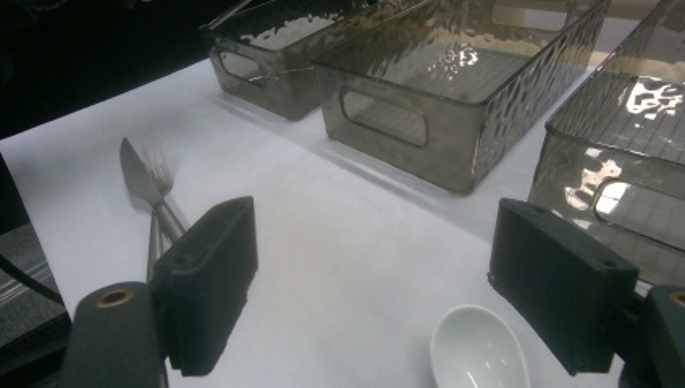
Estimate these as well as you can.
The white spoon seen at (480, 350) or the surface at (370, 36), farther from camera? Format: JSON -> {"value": "surface at (370, 36)"}
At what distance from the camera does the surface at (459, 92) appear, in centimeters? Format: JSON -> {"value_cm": 36.8}
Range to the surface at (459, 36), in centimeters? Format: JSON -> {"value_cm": 44.4}
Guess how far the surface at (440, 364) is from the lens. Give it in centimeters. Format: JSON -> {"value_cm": 16.3}
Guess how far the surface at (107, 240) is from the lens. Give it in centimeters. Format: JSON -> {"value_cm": 27.6}
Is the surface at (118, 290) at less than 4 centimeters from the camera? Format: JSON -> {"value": false}
